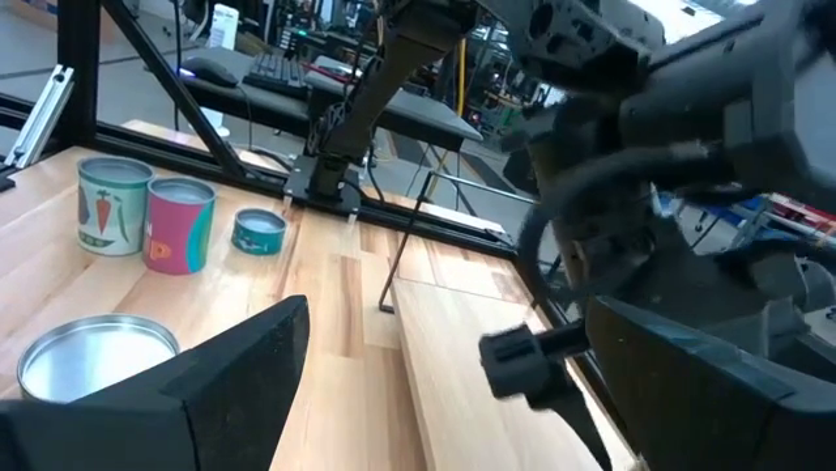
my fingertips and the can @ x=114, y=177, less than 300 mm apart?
no

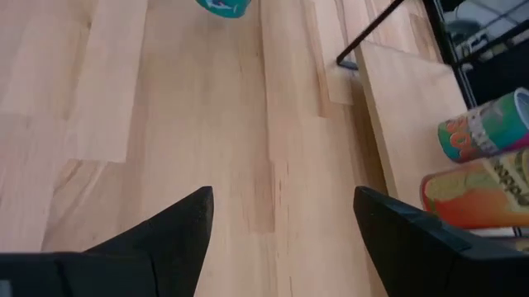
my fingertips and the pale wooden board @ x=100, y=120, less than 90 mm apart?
no

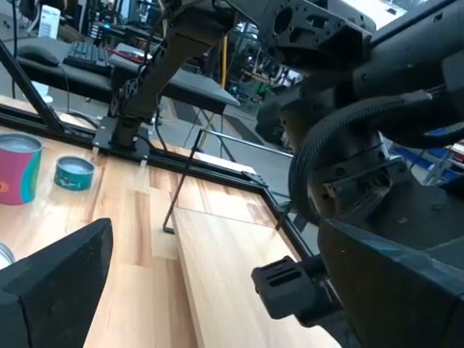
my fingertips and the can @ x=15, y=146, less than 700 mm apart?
yes

